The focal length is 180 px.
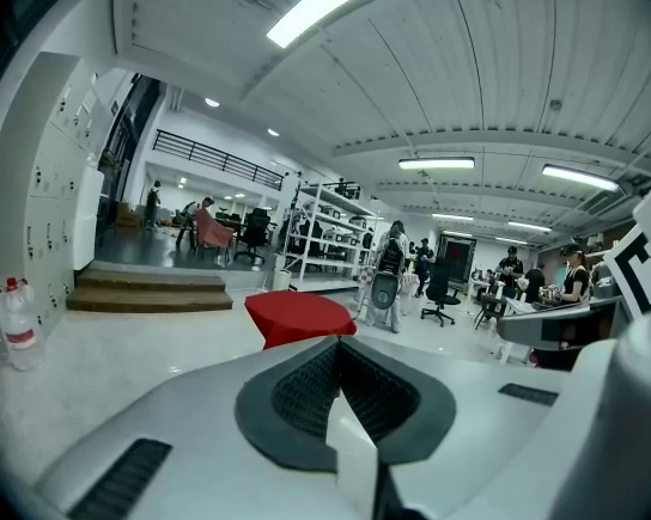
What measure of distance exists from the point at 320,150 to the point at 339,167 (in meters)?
0.634

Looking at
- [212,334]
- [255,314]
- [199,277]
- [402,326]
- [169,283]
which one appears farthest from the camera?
[402,326]

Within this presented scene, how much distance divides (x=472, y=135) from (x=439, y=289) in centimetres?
251.2

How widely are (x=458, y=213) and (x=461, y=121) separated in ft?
12.461

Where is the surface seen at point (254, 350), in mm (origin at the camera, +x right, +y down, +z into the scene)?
(-589, 752, 1365)

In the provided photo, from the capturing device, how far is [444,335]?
87.64 inches

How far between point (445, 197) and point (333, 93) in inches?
154.57

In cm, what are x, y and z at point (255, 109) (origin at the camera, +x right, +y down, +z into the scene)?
(-102.9, -213.3, 201.3)

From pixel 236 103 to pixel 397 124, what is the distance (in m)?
2.241

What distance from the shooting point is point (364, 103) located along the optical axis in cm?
176.7

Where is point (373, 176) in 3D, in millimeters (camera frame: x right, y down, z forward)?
(1187, -2075, 4086)

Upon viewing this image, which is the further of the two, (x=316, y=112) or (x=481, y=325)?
(x=481, y=325)

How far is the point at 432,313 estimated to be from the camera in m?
2.880

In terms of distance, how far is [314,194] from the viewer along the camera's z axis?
9.875 feet

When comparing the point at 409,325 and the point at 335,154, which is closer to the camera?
the point at 409,325

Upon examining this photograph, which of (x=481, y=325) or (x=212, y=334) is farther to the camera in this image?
(x=481, y=325)

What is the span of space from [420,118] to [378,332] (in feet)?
9.246

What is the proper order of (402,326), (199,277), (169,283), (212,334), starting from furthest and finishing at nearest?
(402,326) → (199,277) → (169,283) → (212,334)

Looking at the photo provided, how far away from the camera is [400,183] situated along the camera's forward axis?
4.056 metres

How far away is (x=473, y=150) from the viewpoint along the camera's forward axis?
191.0cm

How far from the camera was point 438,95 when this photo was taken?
1286mm

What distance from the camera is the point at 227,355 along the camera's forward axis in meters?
1.216

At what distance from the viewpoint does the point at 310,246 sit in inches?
143.99
